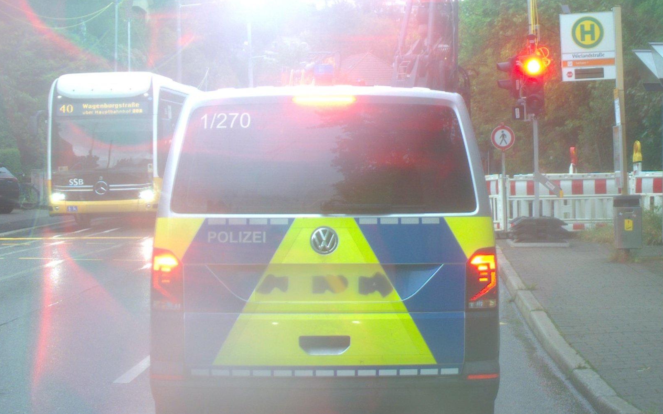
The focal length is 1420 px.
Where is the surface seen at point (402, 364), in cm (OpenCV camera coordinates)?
(35, 77, 700)

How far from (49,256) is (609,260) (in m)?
8.46

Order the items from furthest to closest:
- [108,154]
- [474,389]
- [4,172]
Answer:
[4,172] → [108,154] → [474,389]

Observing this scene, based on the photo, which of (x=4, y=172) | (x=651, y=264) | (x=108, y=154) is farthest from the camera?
(x=4, y=172)

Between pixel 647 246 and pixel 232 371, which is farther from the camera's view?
pixel 647 246

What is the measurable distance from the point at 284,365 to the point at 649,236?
41.3ft

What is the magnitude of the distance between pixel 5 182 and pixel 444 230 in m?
30.8

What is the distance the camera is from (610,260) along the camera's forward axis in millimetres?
19551

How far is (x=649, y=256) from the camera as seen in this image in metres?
18.9

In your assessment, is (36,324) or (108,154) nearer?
(36,324)

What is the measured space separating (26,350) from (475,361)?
562 centimetres

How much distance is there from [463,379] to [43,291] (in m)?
10.3

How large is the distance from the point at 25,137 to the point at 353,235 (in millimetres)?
36850

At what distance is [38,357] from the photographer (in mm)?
11258

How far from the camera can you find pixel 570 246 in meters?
22.1

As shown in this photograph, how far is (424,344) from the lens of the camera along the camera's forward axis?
23.0 ft

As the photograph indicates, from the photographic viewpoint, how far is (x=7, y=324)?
13.4m

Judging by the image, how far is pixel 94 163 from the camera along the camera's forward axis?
105ft

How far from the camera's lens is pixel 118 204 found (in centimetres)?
3083

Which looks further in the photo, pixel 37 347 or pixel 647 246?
pixel 647 246

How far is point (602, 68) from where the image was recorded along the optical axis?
19063mm

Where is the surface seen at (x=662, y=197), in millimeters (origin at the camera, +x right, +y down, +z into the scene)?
(5450, -154, 23307)

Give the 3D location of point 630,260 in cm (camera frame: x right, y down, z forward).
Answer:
(398, 70, 1884)
